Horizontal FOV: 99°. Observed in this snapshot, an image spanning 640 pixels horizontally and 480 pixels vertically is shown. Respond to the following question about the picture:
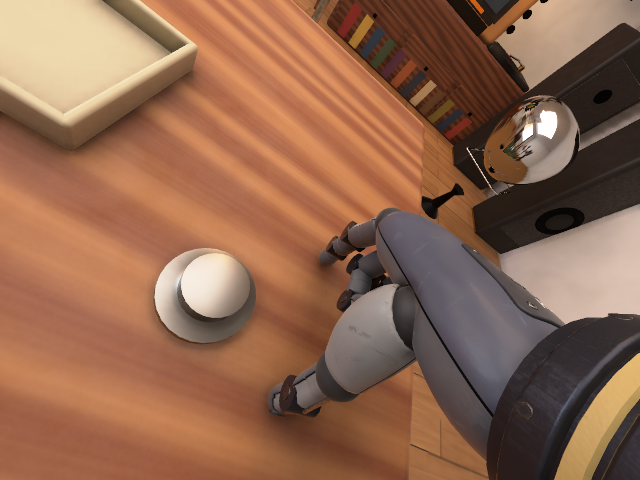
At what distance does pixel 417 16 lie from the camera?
2.226 m

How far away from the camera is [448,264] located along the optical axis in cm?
9.2

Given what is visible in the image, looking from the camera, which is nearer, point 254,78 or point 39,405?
point 39,405

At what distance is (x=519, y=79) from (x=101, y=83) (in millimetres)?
3175

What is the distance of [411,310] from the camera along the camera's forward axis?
0.091 metres

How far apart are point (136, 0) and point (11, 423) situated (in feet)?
0.872

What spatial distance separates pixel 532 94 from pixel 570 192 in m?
1.014

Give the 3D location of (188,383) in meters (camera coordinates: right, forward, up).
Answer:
(-0.068, 0.142, -0.074)

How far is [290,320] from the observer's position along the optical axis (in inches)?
7.40

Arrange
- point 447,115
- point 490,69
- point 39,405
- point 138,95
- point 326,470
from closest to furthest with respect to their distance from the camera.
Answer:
point 39,405 < point 326,470 < point 138,95 < point 490,69 < point 447,115

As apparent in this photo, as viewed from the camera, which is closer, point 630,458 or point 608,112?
point 630,458

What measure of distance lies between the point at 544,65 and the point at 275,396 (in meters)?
4.067

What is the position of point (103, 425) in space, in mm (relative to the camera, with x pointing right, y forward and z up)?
(-93, 119, -80)

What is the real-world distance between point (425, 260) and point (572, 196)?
95.46 inches

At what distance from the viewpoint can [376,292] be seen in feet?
0.336

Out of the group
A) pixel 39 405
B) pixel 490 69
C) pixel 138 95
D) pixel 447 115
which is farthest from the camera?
pixel 447 115

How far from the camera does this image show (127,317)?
139 millimetres

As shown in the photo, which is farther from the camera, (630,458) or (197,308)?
(197,308)

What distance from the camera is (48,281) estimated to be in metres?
0.129

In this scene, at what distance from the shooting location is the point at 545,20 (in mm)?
2617

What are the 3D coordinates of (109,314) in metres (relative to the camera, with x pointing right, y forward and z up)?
(-0.104, 0.136, -0.037)

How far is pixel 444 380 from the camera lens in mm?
73

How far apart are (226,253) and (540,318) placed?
157 mm
